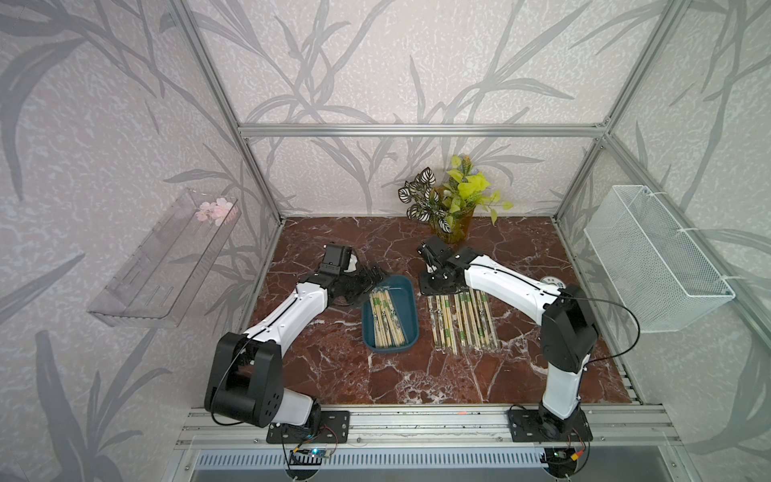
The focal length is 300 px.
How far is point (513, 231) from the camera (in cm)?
118.8
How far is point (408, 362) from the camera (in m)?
0.86
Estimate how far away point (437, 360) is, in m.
0.86
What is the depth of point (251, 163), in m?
1.03
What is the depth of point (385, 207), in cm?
124.5
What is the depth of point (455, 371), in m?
0.84
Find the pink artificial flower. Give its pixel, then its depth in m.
(216, 212), 0.777 m
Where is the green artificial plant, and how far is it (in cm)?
(462, 189), 97.9 cm
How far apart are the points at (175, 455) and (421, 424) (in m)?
0.61
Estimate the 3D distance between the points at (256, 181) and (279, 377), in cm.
83.9
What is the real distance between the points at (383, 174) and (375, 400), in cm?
75.5
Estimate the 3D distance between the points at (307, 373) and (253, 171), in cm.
71.0
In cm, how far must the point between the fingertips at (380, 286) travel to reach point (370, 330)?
15.0
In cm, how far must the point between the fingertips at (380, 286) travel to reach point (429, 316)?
19.8
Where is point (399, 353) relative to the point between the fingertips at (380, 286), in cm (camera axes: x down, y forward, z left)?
19.8, 0.2, -5.7
